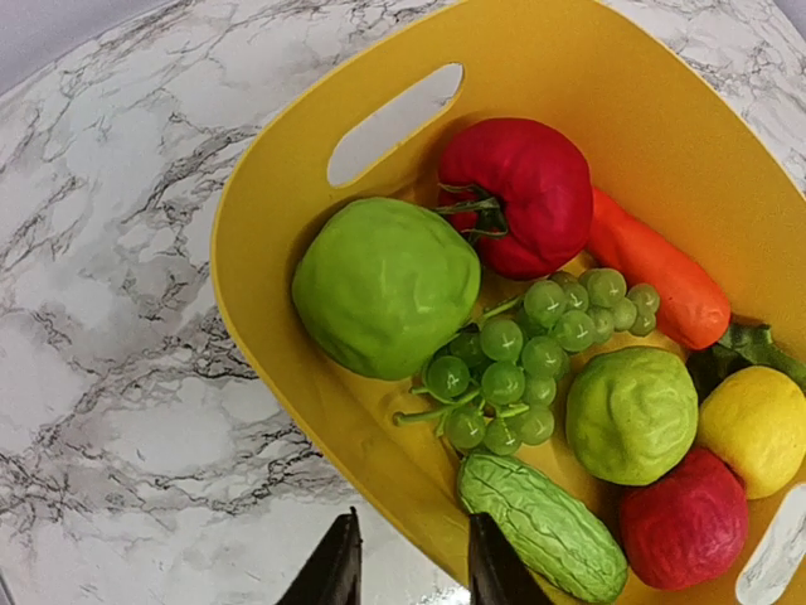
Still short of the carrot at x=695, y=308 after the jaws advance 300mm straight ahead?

no

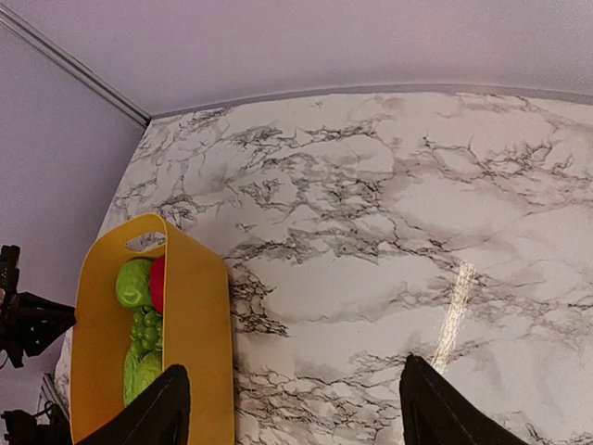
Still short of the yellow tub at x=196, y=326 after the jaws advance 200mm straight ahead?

no

